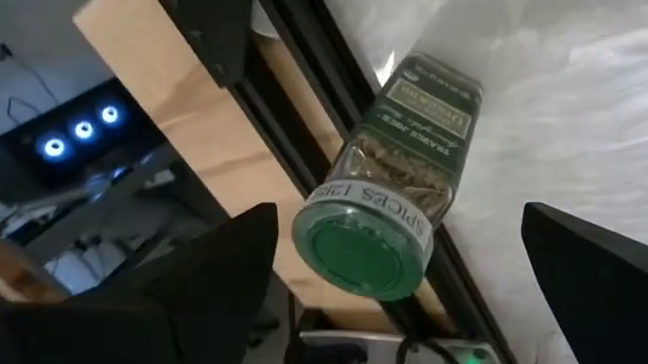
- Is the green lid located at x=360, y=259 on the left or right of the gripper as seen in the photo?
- Left
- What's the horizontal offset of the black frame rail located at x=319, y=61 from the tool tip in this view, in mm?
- Left 33 mm
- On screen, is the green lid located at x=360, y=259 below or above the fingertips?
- Below
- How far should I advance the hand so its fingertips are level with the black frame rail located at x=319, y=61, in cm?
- 9.4 cm
